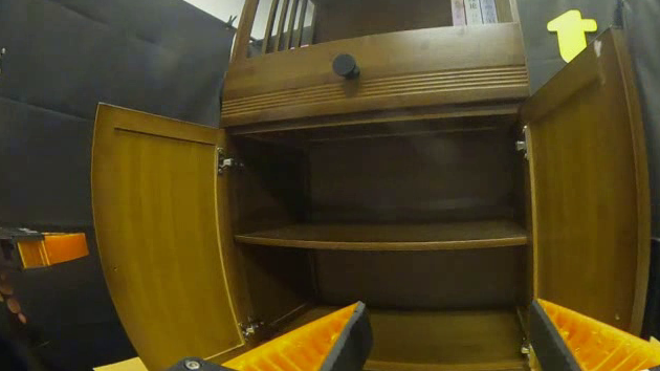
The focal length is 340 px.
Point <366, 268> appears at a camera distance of 804mm.
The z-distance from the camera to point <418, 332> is 610mm.
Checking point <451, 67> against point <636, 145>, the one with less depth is point <636, 145>.
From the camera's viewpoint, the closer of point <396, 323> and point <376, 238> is point <376, 238>.
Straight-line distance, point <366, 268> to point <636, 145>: 725mm.
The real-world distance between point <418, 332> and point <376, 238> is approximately 290mm.
